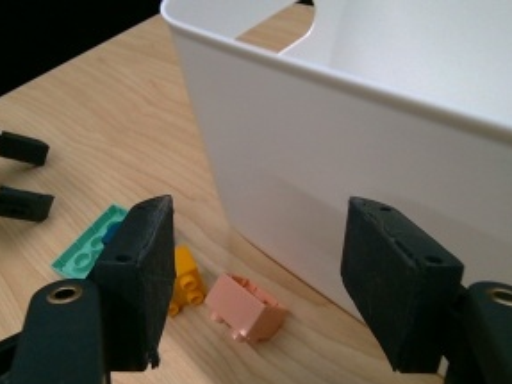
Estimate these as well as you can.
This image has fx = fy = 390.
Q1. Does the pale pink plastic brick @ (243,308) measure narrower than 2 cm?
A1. No

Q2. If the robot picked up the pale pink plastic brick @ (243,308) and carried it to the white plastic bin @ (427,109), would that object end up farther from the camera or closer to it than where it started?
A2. closer

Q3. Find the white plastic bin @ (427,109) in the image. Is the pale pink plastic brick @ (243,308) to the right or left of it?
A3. left

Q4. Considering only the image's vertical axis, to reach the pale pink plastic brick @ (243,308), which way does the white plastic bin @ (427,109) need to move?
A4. down

